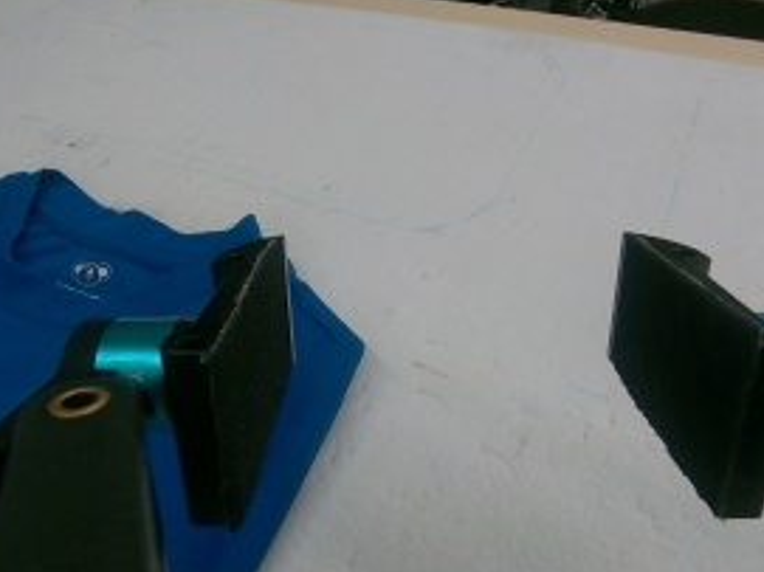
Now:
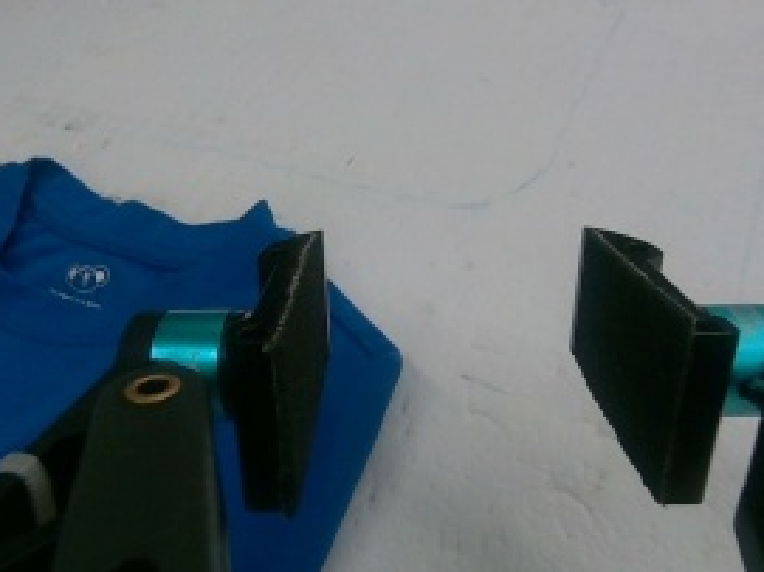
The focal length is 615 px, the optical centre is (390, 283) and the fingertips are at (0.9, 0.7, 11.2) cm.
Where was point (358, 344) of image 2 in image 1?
[327, 335]
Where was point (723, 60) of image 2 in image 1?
[645, 122]
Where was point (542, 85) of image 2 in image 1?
[494, 134]
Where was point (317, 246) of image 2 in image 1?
[276, 252]
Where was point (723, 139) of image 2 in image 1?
[641, 186]
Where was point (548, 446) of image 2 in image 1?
[481, 419]
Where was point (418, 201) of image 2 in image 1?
[384, 223]
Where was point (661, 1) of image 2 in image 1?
[598, 70]
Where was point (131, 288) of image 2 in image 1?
[130, 284]
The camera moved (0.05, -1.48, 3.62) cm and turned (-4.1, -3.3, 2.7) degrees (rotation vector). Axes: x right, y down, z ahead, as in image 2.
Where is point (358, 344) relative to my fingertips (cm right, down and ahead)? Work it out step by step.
Same point in image 1: (327, 335)
Lens distortion: small
With the camera's turn undone = (327, 335) rotated by (4.1, 3.3, -2.7) degrees = (364, 293)
Parallax in y = 293 - 344 = -51 px
Pixels from centre = 293 - 283 = 10 px
Depth = (focal length * move down - pixels from centre * move ahead) / parallax = (615 * (-1.48) - 10 * 3.62) / (-51) = (-910.2 - 36.2) / (-51) = -946.4 / (-51) = 18.6 cm
Right of the camera = (x - centre x) * depth / focal length = (358 - 390) * 18.6 / 615 = -1.0 cm
Down from the camera = (y - centre y) * depth / focal length = (344 - 283) * 18.6 / 615 = 1.8 cm
From the fingertips = (right, down, depth) - fingertips = (-1.0, 1.8, 18.6) - (0.9, 0.7, 11.2) = (-1.9, 1.1, 7.4) cm
Between the fingers? no
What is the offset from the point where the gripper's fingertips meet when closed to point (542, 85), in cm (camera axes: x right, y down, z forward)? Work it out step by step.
Same point in image 1: (494, 134)
Lens distortion: small, but the shift is too small to rely on once the turn is undone
Estimated depth ≈ 26.5 cm
Right of the camera = (x - centre x) * depth / focal length = (542 - 390) * 26.5 / 615 = 6.5 cm
Down from the camera = (y - centre y) * depth / focal length = (85 - 283) * 26.5 / 615 = -8.5 cm
From the fingertips = (right, down, depth) - fingertips = (6.5, -8.5, 26.5) - (0.9, 0.7, 11.2) = (5.6, -9.2, 15.3) cm
Between the fingers? no
